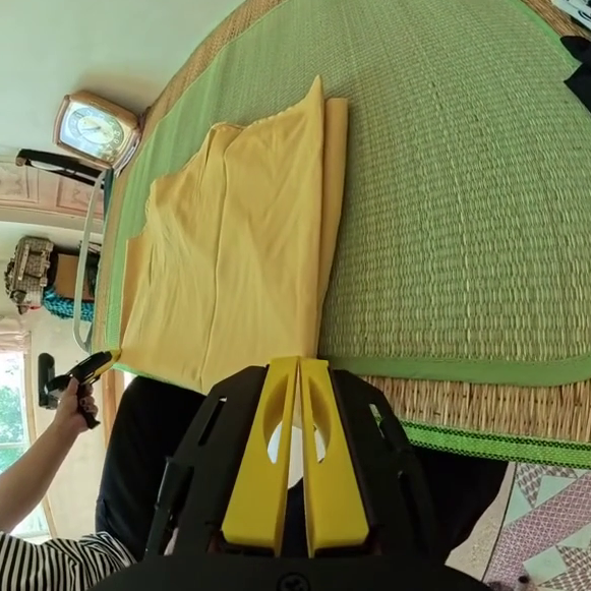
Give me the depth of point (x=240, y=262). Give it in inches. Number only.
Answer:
12.4
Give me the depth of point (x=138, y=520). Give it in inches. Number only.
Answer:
12.3
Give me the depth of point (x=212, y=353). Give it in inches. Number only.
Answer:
13.3
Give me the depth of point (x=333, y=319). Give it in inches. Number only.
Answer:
9.1
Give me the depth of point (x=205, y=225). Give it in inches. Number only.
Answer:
15.4
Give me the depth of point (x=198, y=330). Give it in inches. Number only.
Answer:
14.5
